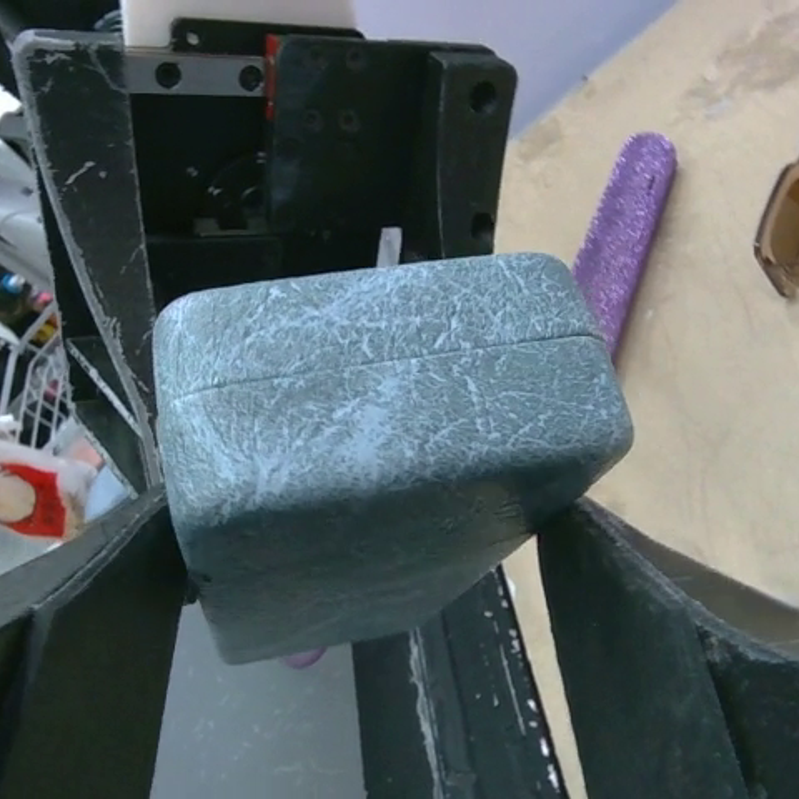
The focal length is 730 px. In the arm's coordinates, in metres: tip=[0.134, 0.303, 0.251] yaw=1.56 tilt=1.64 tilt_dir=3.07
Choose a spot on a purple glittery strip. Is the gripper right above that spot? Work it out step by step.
Purple glittery strip: pixel (625, 233)
Going straight down, the gripper lands: below the image
Gap right in the image ≈ 0.059 m
Gap up in the image ≈ 0.316 m
Image right, in the arm's axes = (cos(yaw), sin(yaw)) = (cos(1.56), sin(1.56)) = (0.011, 1.000)
Image up, in the arm's axes = (-sin(yaw), cos(yaw)) = (-1.000, 0.011)
Move = gap right * image right + gap up * image up = 0.059 * (0.011, 1.000) + 0.316 * (-1.000, 0.011) = (-0.315, 0.062) m
Target = tip + move = (0.134, 0.303) + (-0.315, 0.062) = (-0.181, 0.365) m
Distance to move = sqrt((-0.315)^2 + 0.062^2) = 0.321 m
Lined up (within 0.02 m)? 0.321 >= 0.02, so no
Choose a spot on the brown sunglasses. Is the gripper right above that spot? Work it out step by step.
Brown sunglasses: pixel (794, 208)
Going straight down, the gripper lands: below the image
Gap right in the image ≈ 0.136 m
Gap up in the image ≈ 0.253 m
Image right, in the arm's axes = (cos(yaw), sin(yaw)) = (cos(1.56), sin(1.56)) = (0.011, 1.000)
Image up, in the arm's axes = (-sin(yaw), cos(yaw)) = (-1.000, 0.011)
Move = gap right * image right + gap up * image up = 0.136 * (0.011, 1.000) + 0.253 * (-1.000, 0.011) = (-0.252, 0.139) m
Target = tip + move = (0.134, 0.303) + (-0.252, 0.139) = (-0.118, 0.442) m
Distance to move = sqrt((-0.252)^2 + 0.139^2) = 0.288 m
Lined up (within 0.02 m)? 0.288 >= 0.02, so no
